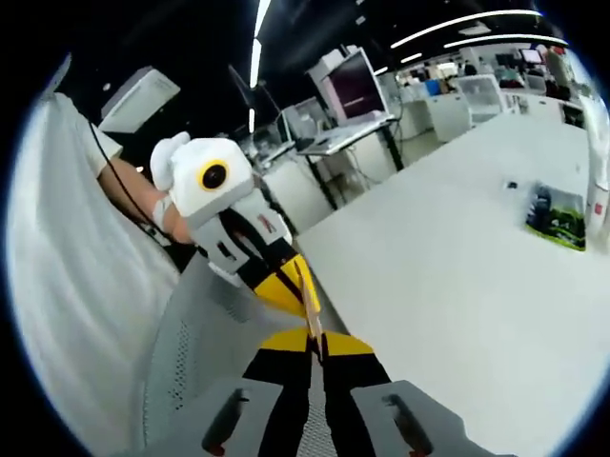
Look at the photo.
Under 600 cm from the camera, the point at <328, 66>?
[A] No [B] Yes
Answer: [B] Yes
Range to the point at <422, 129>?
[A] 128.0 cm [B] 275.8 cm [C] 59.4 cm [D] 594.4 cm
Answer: [B] 275.8 cm
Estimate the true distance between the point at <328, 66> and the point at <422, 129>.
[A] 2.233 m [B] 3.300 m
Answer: [A] 2.233 m
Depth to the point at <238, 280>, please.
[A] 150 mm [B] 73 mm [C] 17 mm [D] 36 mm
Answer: [A] 150 mm
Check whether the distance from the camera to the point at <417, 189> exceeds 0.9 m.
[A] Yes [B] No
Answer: [B] No
